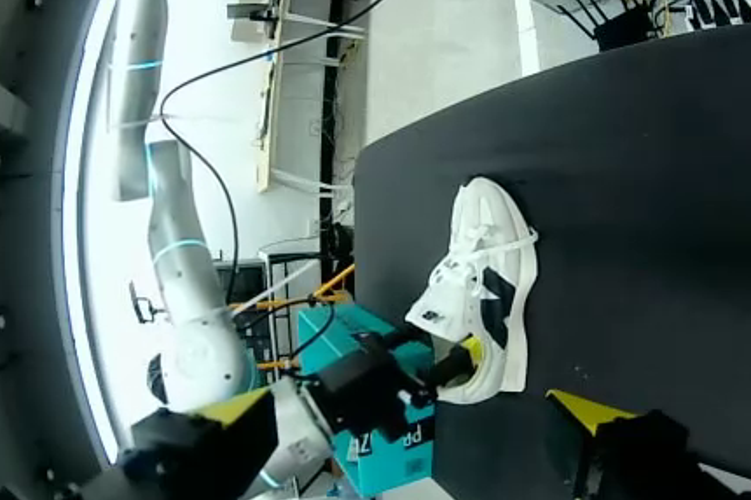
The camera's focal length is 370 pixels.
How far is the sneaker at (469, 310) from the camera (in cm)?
45.2
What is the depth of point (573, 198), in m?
0.370
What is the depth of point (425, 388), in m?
0.375
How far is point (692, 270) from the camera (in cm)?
25.3
